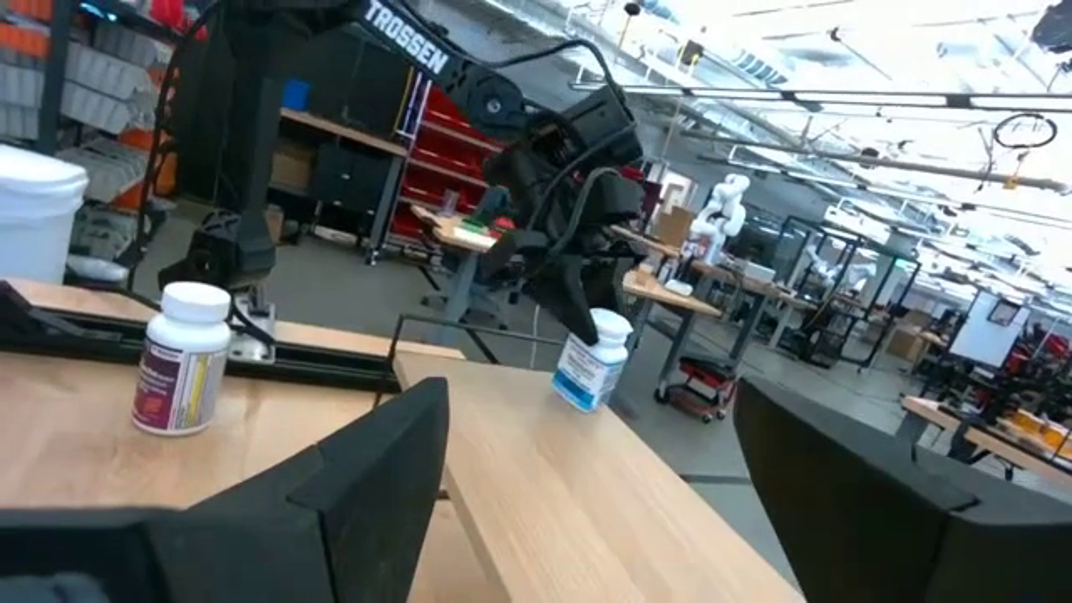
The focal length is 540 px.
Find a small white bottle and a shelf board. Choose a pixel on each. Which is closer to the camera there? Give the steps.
Small white bottle: at (590, 362), depth ≈ 46.7 cm
Shelf board: at (422, 164), depth ≈ 409.4 cm
Compare the depths: 46.7 < 409.4
Answer: small white bottle
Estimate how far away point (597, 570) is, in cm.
28.1
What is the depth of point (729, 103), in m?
4.93
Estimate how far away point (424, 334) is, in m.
3.20
